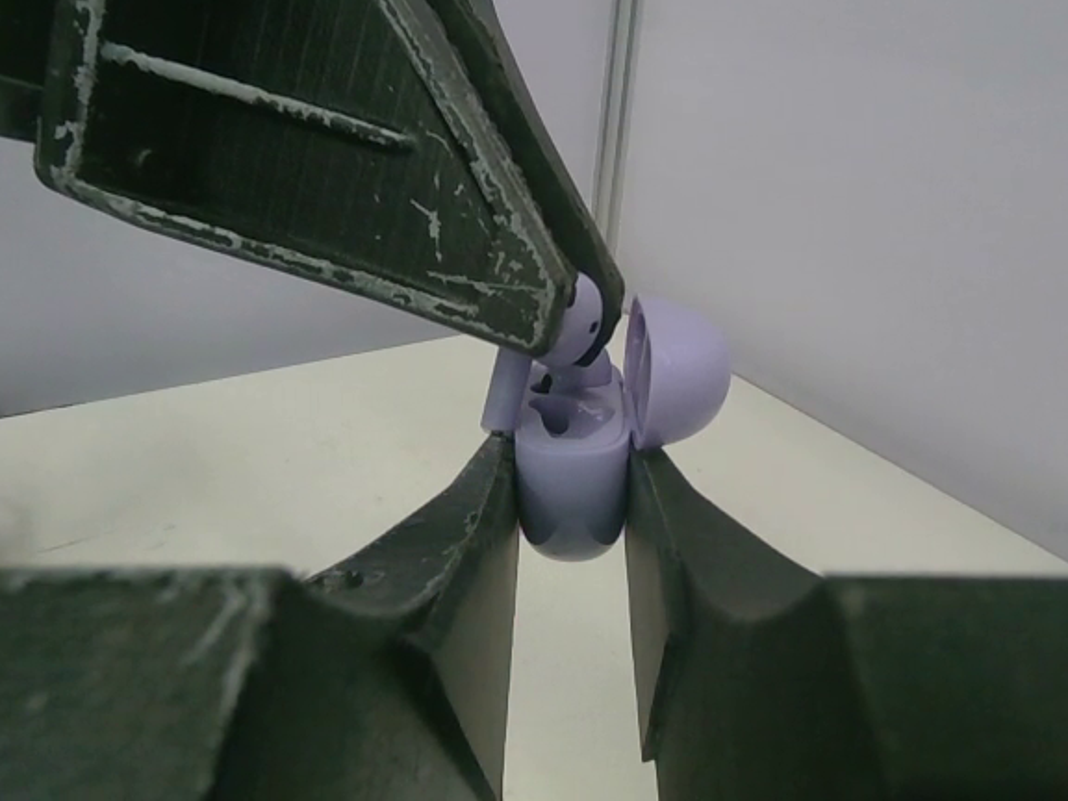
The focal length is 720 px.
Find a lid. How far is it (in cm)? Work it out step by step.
Location: (675, 355)
Edge pixels: (677, 305), (677, 440)
Size in pixels = 440 - 305 = 135 px
Actual size ≈ 2.4 cm
Distance = focal length × actual size / size in pixels = 720 × 2.4 / 135 = 12.8 cm
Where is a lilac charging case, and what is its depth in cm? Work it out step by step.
Location: (584, 416)
Edge pixels: (521, 519), (689, 309)
Size in pixels = √((689 - 521)² + (519 - 309)²) = 269 px
Actual size ≈ 4.7 cm
Distance = focal length × actual size / size in pixels = 720 × 4.7 / 269 = 12.6 cm
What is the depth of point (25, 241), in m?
0.640
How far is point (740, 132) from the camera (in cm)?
78.8
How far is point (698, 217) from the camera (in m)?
0.862
